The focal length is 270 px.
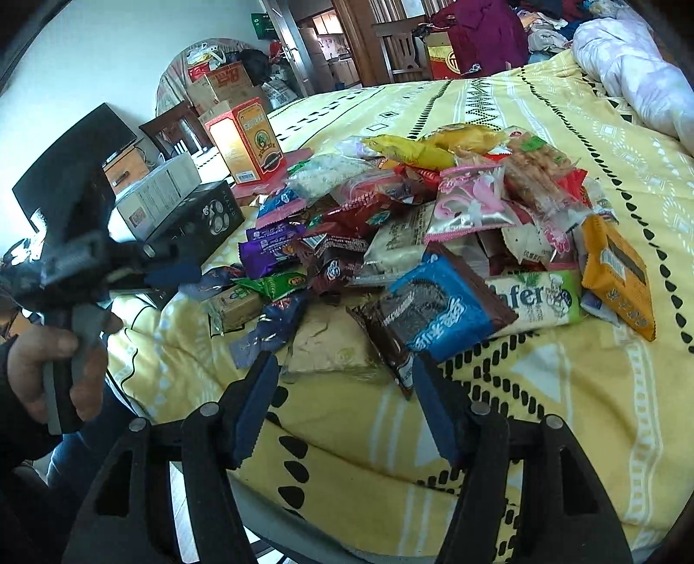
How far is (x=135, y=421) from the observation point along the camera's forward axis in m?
0.054

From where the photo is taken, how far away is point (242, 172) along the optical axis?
0.405m

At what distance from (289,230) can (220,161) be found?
2.029 ft

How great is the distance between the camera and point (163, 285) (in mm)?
217

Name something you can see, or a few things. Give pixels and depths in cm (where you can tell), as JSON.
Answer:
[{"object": "rolled pale quilt", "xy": [642, 74]}, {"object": "yellow patterned bedspread", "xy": [564, 391], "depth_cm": 10.0}, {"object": "black box", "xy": [195, 221], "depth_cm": 29.7}, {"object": "orange carton", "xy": [247, 139], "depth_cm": 35.5}, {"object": "blue-and-brown cookie packet", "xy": [438, 308], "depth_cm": 12.6}, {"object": "tan packet", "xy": [334, 347], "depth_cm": 16.1}]

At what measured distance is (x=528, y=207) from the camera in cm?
17.2

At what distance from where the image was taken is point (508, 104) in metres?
0.455

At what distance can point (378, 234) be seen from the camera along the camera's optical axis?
204 mm

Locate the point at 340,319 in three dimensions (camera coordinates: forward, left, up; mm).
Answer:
(179, 4, -21)

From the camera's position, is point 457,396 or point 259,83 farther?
point 259,83

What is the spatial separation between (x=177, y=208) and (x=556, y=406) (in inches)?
16.84

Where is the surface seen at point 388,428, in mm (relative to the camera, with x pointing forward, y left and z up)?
(123, -22, -73)

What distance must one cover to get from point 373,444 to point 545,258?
17.3 cm

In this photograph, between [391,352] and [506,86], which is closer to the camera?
[391,352]

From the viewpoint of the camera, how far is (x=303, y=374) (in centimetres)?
16.1

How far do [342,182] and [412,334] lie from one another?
0.192 meters

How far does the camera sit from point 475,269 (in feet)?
0.467

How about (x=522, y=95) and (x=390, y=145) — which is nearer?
(x=390, y=145)
